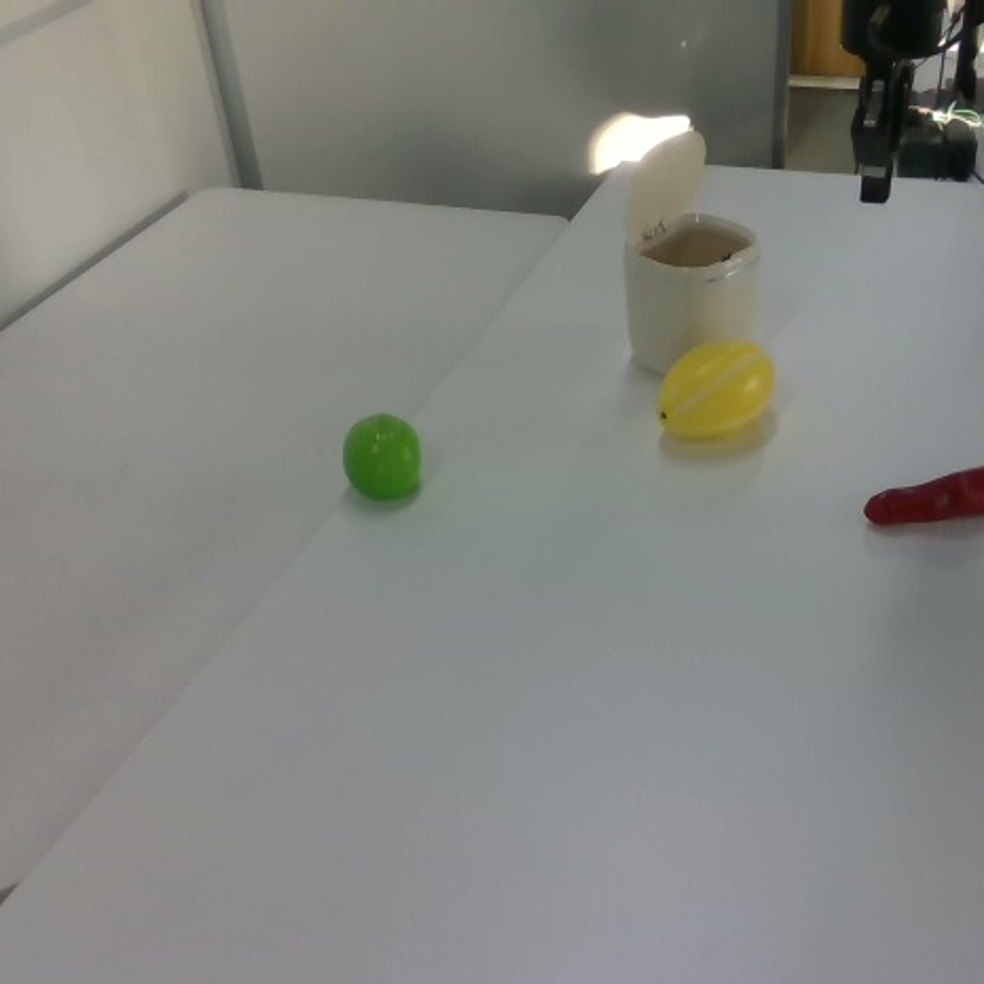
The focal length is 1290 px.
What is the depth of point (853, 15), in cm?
95.4
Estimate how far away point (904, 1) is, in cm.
93.1
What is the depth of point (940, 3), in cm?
94.7
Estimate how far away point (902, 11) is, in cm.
93.4
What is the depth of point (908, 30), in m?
0.943
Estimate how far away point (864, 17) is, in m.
0.947
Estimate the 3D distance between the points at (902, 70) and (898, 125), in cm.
4.2
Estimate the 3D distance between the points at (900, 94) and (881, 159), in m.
0.050
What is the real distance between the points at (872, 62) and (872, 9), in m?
0.039
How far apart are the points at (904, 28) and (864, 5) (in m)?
0.034
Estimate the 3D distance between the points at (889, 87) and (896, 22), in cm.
4.8
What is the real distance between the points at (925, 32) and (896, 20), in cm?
2.7
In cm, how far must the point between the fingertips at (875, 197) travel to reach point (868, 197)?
1.3
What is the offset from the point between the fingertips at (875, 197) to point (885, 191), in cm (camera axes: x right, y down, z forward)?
0.5, -0.2, -1.4
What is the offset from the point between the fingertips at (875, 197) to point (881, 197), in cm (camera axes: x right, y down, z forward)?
0.1, 0.4, -1.5
